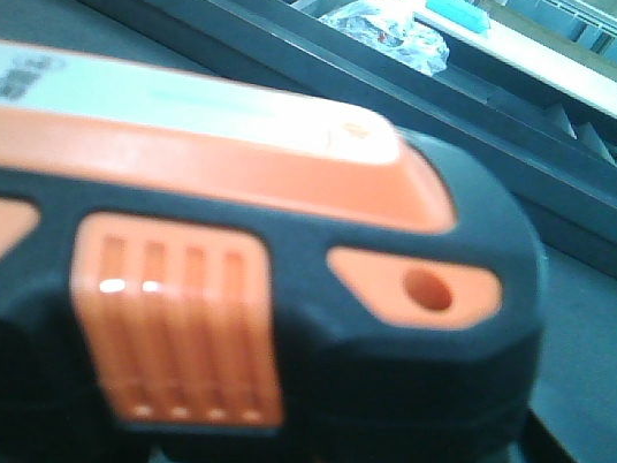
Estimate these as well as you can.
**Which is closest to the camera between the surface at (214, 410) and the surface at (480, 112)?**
the surface at (214, 410)

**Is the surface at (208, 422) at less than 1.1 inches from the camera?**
no

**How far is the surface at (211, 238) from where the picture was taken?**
2.3 inches

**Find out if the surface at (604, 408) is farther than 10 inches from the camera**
yes

